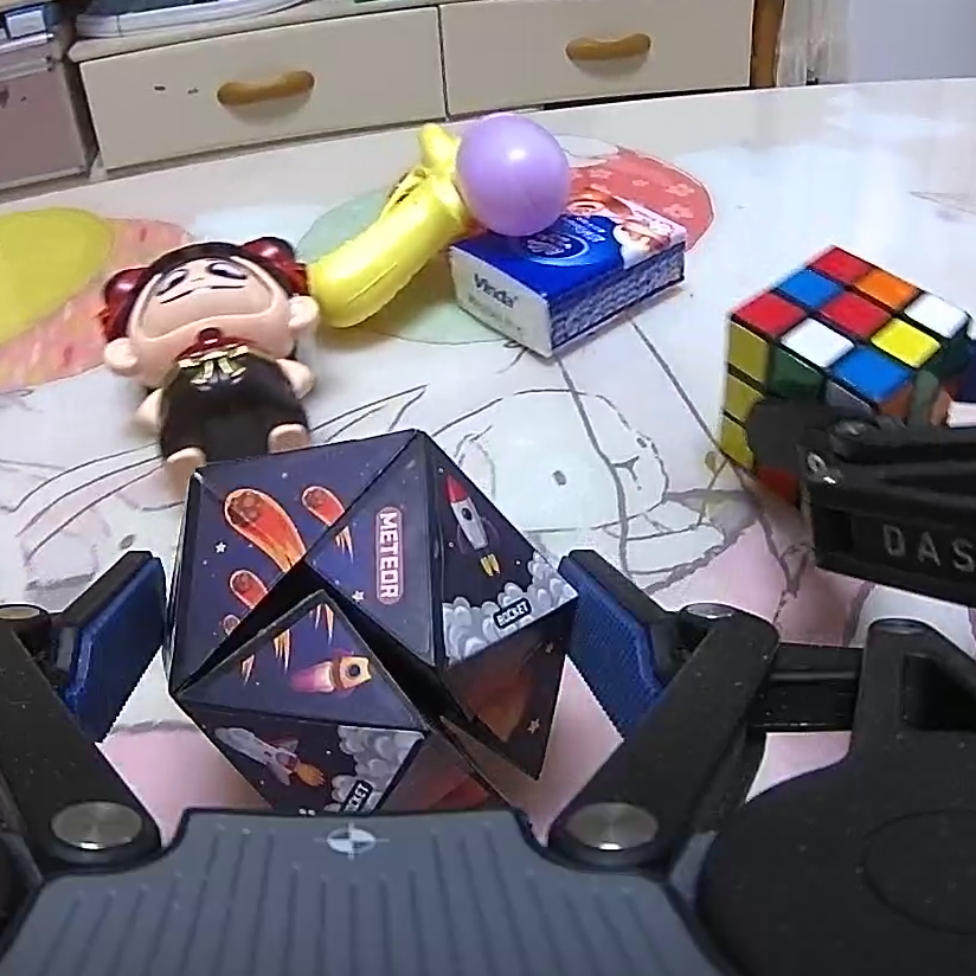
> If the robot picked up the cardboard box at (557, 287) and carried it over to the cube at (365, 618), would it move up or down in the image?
down
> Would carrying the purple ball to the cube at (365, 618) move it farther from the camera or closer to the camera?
closer
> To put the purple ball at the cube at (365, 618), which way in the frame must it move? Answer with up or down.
down
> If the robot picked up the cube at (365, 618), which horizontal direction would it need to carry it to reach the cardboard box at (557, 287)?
right
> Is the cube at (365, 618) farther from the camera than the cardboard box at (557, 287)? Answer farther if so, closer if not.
closer
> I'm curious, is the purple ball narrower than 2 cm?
no
